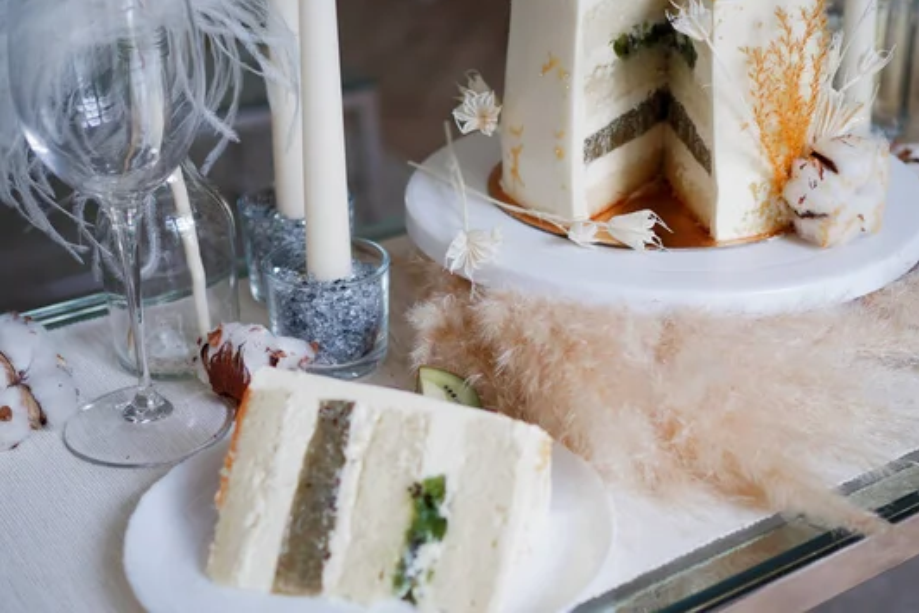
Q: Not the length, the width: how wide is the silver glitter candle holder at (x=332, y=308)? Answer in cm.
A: around 7.5 cm
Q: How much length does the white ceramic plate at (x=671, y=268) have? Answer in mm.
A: around 271 mm
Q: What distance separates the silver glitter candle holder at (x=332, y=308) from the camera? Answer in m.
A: around 1.030 m
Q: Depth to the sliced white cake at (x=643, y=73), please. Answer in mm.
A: around 1126 mm
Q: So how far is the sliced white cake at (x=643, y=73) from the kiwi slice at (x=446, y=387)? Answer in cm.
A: around 24.0 cm
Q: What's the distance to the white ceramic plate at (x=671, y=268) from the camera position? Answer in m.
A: around 1.037 m
